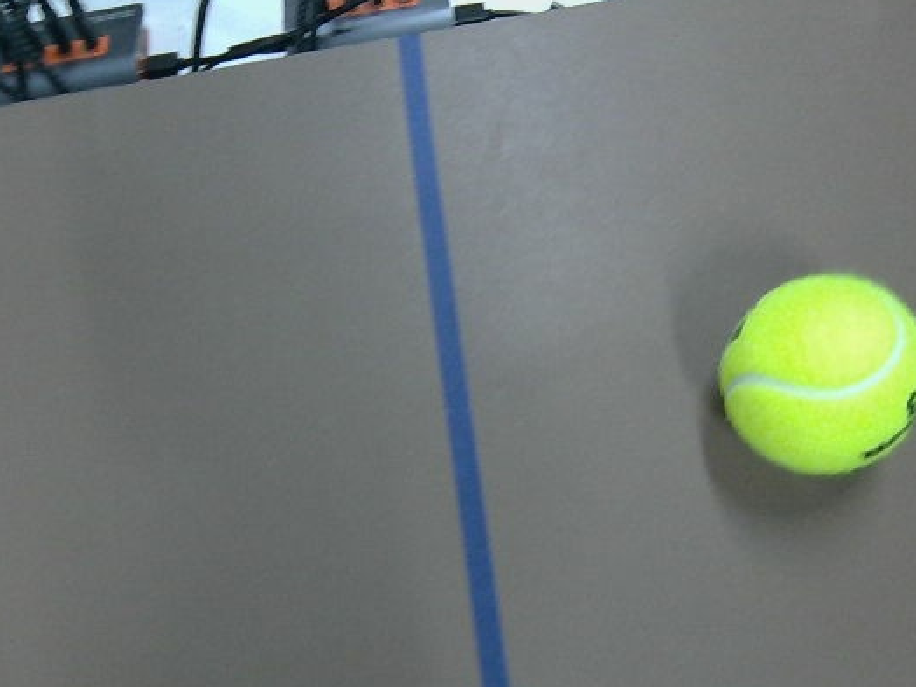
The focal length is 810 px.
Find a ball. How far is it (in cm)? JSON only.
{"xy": [825, 362], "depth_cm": 26.7}
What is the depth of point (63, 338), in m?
0.312
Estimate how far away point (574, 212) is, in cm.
32.4
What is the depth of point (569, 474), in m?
0.298
